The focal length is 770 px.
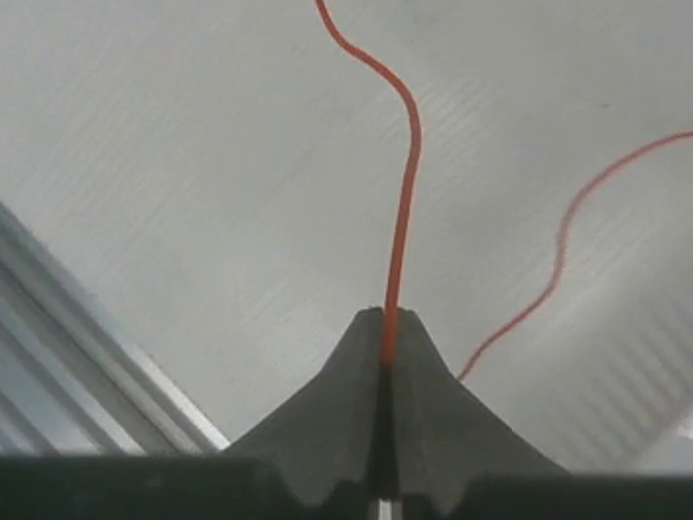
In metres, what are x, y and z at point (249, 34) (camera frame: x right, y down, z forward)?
(-0.048, -0.112, 0.382)

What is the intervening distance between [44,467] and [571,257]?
1.154ft

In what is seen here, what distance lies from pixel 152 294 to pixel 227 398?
0.221 feet

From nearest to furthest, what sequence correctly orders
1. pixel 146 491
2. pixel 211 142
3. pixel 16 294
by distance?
pixel 146 491 < pixel 211 142 < pixel 16 294

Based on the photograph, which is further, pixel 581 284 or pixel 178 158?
pixel 178 158

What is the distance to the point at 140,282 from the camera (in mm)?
409

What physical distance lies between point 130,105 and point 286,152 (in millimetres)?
85

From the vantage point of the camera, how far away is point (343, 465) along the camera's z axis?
0.08 meters

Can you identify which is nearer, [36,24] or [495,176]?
[495,176]

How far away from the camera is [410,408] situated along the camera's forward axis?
0.317 feet

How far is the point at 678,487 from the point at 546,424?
36.2cm

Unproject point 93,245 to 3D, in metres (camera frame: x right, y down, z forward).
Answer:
(-0.133, -0.008, 0.412)

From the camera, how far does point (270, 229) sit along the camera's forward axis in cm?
39.2

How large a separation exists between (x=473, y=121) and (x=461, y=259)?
2.64 inches

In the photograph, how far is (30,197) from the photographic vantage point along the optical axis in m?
0.42

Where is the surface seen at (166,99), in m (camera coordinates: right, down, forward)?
(-0.091, -0.082, 0.394)

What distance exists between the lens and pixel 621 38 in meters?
0.35

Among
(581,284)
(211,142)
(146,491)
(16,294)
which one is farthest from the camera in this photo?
(16,294)

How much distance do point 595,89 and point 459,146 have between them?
0.07 meters

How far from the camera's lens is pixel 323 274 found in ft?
1.28

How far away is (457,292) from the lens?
14.87 inches

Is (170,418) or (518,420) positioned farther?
(170,418)

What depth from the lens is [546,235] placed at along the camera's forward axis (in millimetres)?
366
